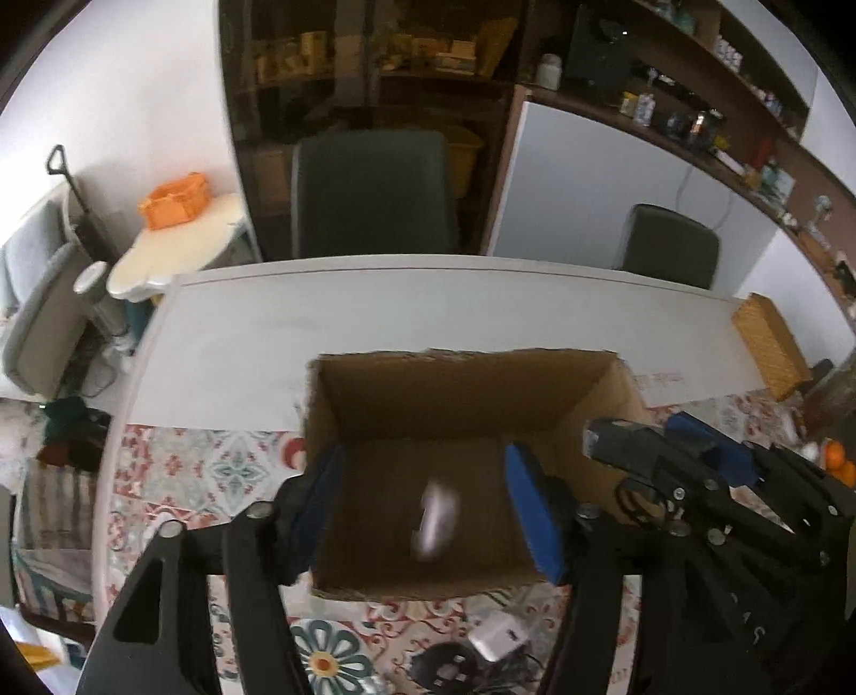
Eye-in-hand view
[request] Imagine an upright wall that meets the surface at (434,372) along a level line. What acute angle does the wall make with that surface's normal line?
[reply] 87 degrees
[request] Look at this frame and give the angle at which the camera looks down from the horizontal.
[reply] 53 degrees
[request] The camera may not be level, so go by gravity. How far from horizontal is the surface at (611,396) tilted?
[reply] 86 degrees
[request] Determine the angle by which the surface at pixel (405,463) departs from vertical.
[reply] 86 degrees
